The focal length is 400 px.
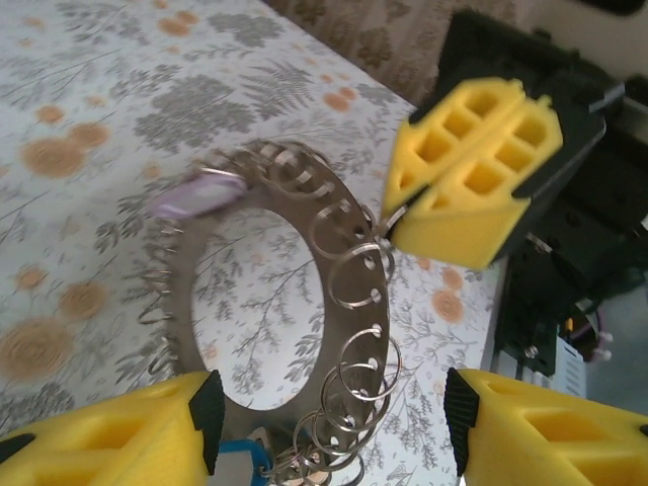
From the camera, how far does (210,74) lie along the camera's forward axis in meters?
0.495

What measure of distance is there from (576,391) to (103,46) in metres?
0.653

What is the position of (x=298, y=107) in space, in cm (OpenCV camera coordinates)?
(-3.9, -18.2, 52.7)

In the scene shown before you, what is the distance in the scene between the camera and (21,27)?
41.3 centimetres

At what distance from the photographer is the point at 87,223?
1.037 ft

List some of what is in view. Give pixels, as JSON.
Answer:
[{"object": "keyring", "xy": [328, 293]}, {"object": "blue clip", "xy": [238, 468]}, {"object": "small wire rings", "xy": [359, 278]}]

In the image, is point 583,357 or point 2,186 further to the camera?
point 583,357

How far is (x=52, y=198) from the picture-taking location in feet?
1.037

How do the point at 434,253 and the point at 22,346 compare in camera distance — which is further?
the point at 22,346

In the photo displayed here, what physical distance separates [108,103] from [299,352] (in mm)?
316

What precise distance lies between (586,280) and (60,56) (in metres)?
0.588

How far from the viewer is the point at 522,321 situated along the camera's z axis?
0.439 m

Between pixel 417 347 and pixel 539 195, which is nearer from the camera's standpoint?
pixel 539 195

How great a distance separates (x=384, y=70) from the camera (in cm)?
70.3

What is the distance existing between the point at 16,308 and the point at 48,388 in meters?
0.061

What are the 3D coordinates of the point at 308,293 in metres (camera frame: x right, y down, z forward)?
(-0.017, 0.045, 0.361)

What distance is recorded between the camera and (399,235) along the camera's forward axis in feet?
0.412

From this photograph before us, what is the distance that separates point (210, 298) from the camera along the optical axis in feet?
1.049
